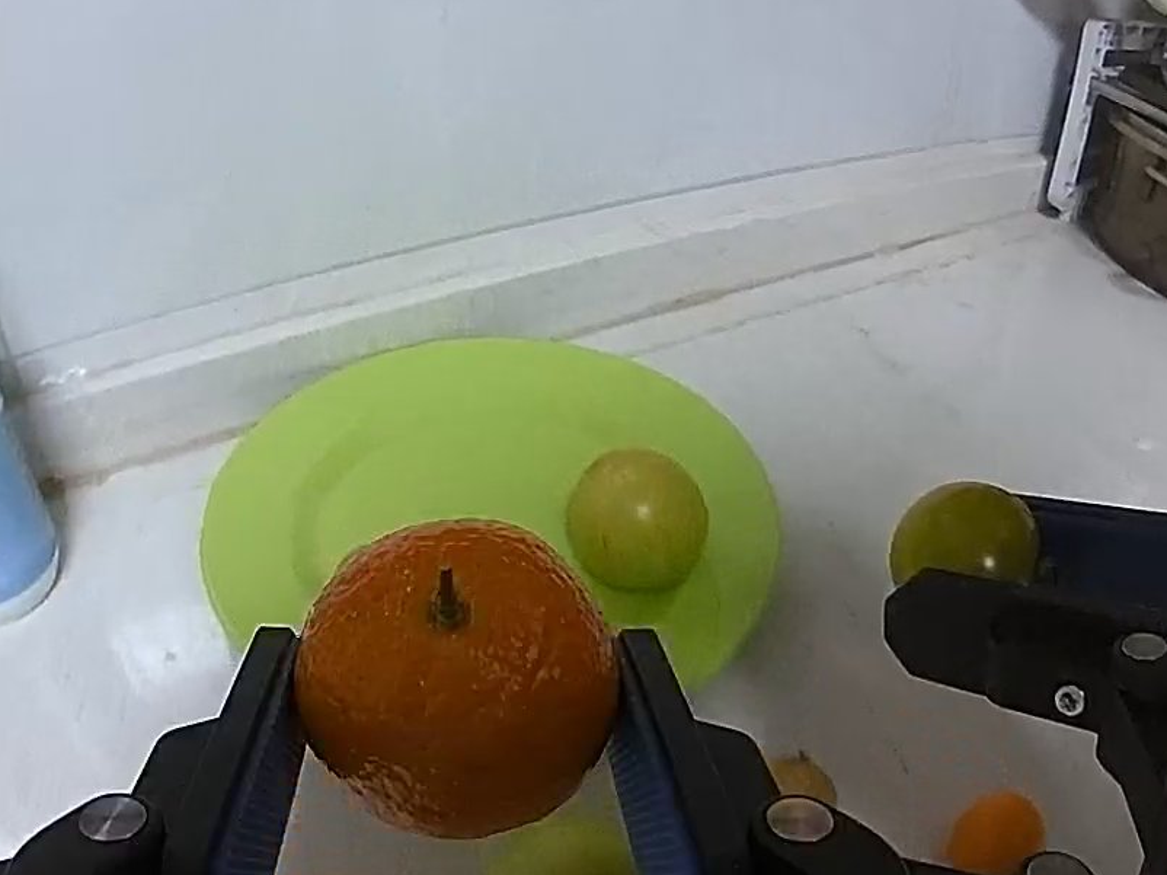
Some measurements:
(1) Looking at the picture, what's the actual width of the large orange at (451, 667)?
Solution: The large orange at (451, 667): about 0.04m.
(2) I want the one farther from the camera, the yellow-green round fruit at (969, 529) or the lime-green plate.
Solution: The lime-green plate is the more distant one.
